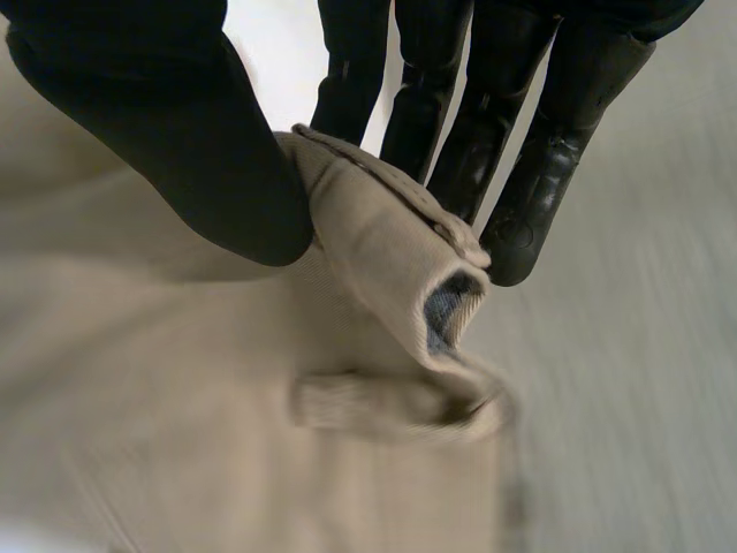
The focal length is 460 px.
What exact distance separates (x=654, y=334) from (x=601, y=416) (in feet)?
0.379

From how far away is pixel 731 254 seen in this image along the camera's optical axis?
0.511 meters

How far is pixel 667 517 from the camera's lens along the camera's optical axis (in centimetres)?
49.9

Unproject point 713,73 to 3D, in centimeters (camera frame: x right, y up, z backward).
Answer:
(42.4, 24.3, -54.6)

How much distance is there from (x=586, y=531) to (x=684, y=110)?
0.523 meters

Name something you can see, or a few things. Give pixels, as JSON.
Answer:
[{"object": "shorts", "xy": [380, 242]}]

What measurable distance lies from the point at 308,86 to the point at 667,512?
2.061 feet

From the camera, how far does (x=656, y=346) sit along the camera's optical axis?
52.8 cm

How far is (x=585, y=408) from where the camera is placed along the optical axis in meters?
0.550

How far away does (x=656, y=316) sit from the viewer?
533mm

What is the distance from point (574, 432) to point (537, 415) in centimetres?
4.5

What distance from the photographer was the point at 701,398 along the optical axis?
0.502m

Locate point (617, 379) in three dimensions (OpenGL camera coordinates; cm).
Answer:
(30.4, -12.8, -54.0)

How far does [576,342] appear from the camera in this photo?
0.565 m

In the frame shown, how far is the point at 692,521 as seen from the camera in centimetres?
49.0
